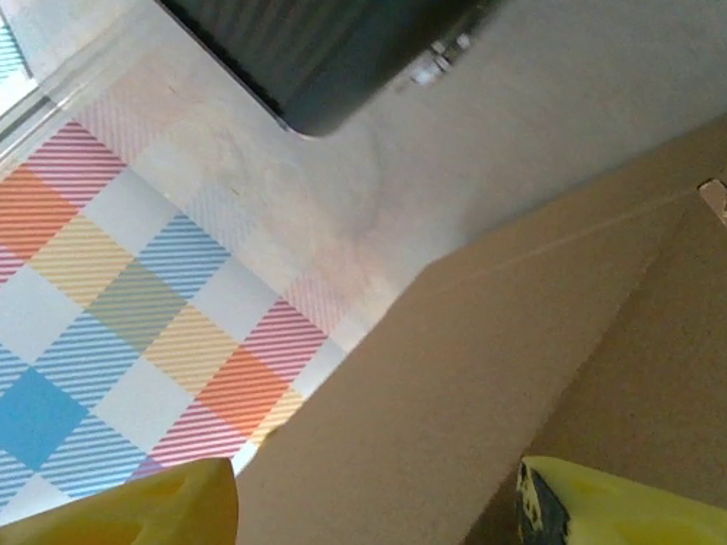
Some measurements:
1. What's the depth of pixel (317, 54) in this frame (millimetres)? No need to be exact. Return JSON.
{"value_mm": 133}
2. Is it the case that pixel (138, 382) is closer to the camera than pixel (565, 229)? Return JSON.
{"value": false}
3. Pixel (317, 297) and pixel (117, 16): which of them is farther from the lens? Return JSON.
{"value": "pixel (317, 297)"}
